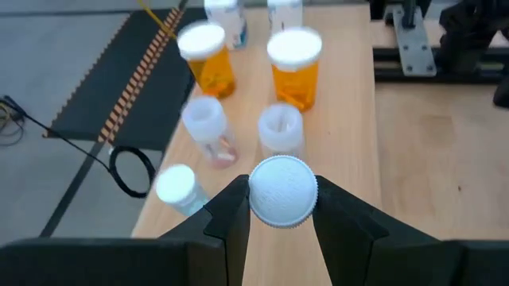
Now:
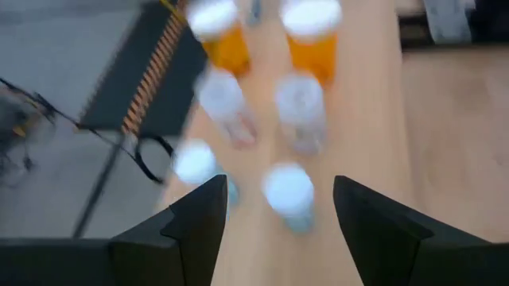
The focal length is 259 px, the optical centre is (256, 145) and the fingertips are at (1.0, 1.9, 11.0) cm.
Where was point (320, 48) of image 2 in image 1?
[302, 76]
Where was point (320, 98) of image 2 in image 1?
[300, 125]
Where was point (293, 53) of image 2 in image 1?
[276, 79]
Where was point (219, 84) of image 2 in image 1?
[203, 106]
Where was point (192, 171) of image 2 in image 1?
[172, 190]
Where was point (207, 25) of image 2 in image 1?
[194, 46]
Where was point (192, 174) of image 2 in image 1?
[171, 192]
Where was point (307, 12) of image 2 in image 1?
[291, 43]
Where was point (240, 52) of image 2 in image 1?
[225, 75]
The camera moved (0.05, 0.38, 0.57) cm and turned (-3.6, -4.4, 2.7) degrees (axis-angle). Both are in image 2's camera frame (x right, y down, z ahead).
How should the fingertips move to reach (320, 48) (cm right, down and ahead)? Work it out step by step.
In image 1: (302, 76)
Lens distortion: small
With the camera's turn undone = (302, 76) rotated by (3.6, 4.4, -2.7) degrees = (320, 54)
Disparity in y = 54 - 48 = 6 px, too small to triangulate
Estimated depth ≈ 20.4 cm
Right of the camera = (x - centre x) × depth / focal length = (320 - 256) × 20.4 / 259 = 5.0 cm
Down from the camera = (y - centre y) × depth / focal length = (48 - 145) × 20.4 / 259 = -7.6 cm
From the fingertips = (right, down, depth) - fingertips = (5.0, -7.6, 20.4) - (1.0, 1.9, 11.0) = (4.0, -9.5, 9.4) cm
Between the fingers? no
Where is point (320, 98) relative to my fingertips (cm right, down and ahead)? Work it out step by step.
In image 1: (300, 125)
Lens distortion: small
With the camera's turn undone = (300, 125) rotated by (3.6, 4.4, -2.7) degrees = (320, 105)
Disparity in y = 105 - 98 = 7 px, too small to triangulate
Estimated depth ≈ 16.5 cm
Right of the camera = (x - centre x) × depth / focal length = (320 - 256) × 16.5 / 259 = 4.1 cm
Down from the camera = (y - centre y) × depth / focal length = (98 - 145) × 16.5 / 259 = -3.0 cm
From the fingertips = (right, down, depth) - fingertips = (4.1, -3.0, 16.5) - (1.0, 1.9, 11.0) = (3.1, -4.9, 5.5) cm
Between the fingers? no
